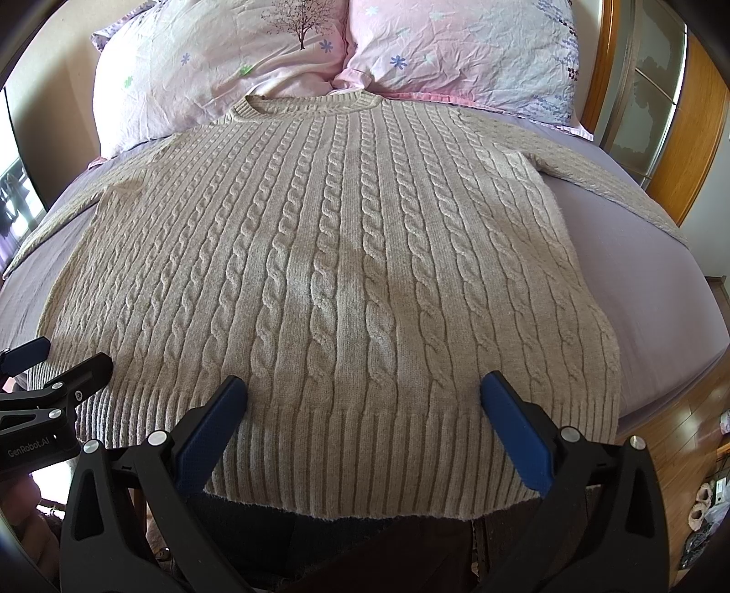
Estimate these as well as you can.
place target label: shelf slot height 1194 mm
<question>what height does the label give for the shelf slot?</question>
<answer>1194 mm</answer>
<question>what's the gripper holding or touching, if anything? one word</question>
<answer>sweater</answer>
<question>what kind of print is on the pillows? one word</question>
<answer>floral</answer>
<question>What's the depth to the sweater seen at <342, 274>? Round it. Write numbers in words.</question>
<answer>fifteen centimetres</answer>
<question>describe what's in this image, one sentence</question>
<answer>A beige sweater is spread out flat on a bed with floral pillows behind it, and black gripper parts with blue pads are in the foreground.</answer>
